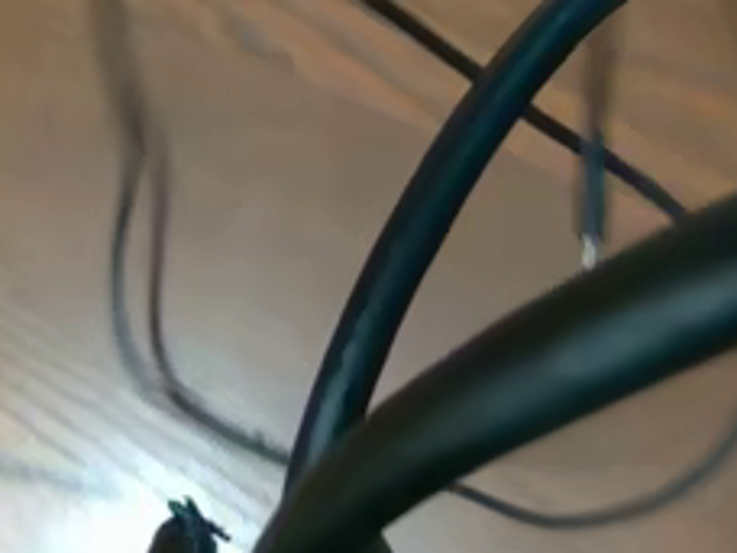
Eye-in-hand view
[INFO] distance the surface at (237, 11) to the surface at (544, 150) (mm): 130
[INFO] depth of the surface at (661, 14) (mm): 390
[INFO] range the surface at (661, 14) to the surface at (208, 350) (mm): 210
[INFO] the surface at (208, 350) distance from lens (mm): 411
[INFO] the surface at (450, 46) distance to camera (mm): 399
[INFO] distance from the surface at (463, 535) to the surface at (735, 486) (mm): 96
